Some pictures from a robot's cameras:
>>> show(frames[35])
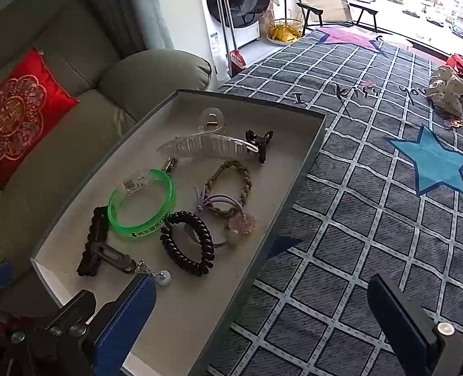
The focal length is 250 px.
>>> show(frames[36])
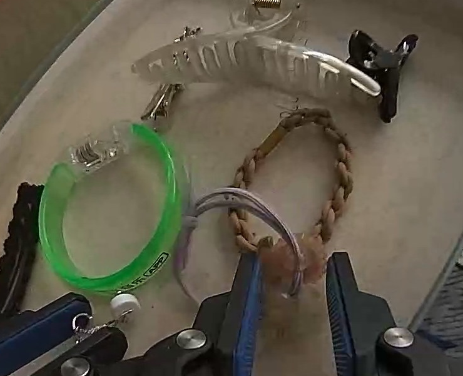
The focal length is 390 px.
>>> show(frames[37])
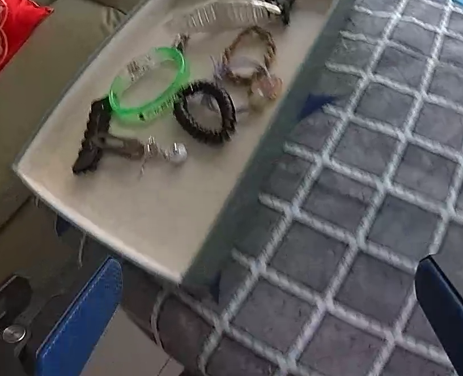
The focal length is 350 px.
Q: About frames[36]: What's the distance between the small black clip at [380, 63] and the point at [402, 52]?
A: About 1.3 centimeters apart.
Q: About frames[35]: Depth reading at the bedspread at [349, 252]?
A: About 18.7 centimeters from the camera.
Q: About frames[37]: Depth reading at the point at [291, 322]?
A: Its depth is about 17.8 centimeters.
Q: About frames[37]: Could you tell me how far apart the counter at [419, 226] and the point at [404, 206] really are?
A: About 1.5 centimeters apart.
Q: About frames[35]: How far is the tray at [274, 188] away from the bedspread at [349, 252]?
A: Best guess: 9.1 centimeters.
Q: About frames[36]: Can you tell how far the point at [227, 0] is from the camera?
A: 19.7 centimeters from the camera.
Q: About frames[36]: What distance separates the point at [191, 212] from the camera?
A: I'd say 15.4 centimeters.
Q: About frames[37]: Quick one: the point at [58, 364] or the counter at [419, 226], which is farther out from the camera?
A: Looks like the counter at [419, 226].
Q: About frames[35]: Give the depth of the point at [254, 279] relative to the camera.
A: Depth: 18.5 centimeters.
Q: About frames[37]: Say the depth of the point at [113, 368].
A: It's roughly 76.8 centimeters from the lens.
